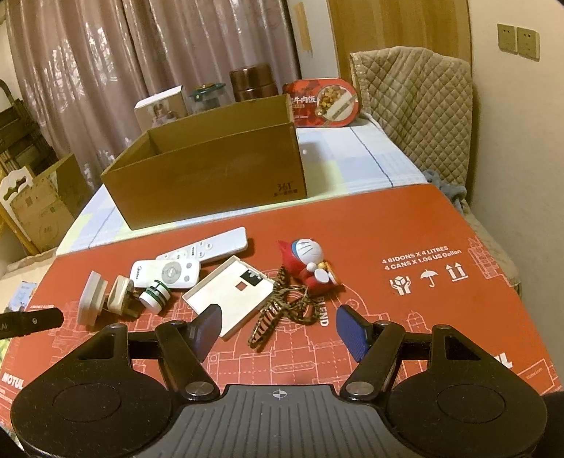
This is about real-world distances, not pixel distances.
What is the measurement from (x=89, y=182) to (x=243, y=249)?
1.927m

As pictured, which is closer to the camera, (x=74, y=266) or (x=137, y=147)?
(x=74, y=266)

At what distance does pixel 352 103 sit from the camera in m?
0.610

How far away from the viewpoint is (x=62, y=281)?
0.398 metres

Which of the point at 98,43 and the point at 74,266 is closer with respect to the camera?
the point at 74,266

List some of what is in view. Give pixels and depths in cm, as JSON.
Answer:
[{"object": "box", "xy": [207, 175], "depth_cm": 40.0}]

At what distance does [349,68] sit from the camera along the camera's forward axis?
2.234 ft

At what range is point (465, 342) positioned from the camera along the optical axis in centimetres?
6.7

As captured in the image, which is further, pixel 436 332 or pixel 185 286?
pixel 185 286

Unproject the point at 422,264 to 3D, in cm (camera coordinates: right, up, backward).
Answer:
(16.7, -4.0, -29.2)

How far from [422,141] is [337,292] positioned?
0.694m

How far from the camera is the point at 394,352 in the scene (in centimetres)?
7.1

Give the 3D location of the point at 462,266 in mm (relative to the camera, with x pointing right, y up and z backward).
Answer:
(216, -42, -273)

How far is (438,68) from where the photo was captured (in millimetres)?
620

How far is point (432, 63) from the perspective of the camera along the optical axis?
0.616 m

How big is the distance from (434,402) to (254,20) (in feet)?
5.485

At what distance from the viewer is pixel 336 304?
27.7cm

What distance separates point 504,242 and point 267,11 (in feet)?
5.201
